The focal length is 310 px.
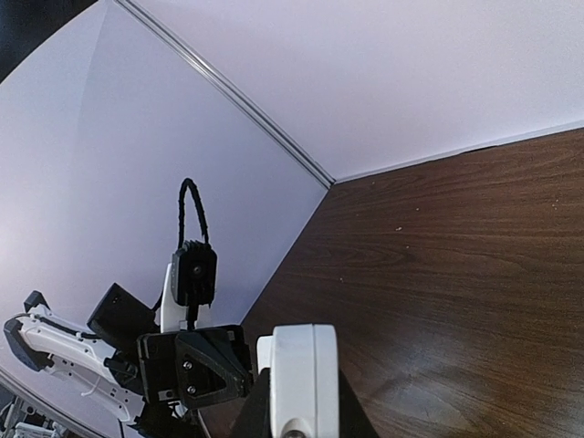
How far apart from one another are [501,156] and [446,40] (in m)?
0.208

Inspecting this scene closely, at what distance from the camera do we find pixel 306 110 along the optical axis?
753mm

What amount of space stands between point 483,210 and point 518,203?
5.8 centimetres

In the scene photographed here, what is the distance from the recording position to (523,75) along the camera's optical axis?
35.1 centimetres

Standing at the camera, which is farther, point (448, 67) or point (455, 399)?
point (448, 67)

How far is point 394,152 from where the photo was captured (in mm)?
681

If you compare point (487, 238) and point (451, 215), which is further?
point (451, 215)

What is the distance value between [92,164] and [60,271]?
27.8 centimetres

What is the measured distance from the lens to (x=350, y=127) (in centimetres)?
70.7

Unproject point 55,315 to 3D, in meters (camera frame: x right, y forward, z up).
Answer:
(-0.354, 0.343, -0.144)

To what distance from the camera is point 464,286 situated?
0.347 metres

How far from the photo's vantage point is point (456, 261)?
0.382 meters

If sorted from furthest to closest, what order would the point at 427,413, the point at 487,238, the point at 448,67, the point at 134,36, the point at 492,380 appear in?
the point at 134,36
the point at 448,67
the point at 487,238
the point at 427,413
the point at 492,380

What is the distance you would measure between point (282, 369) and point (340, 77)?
62.6 centimetres

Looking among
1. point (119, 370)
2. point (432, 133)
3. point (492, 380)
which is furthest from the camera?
point (432, 133)

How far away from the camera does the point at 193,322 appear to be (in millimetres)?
253

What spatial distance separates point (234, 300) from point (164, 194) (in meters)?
0.333

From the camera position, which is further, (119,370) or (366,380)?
(366,380)

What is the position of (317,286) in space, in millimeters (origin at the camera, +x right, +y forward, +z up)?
(41, 609, -140)

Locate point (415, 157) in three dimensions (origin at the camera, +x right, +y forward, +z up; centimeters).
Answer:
(26.2, 63.9, 13.1)

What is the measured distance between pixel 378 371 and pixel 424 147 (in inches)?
18.05

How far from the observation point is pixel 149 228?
717 mm

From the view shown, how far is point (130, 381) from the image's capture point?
302 mm
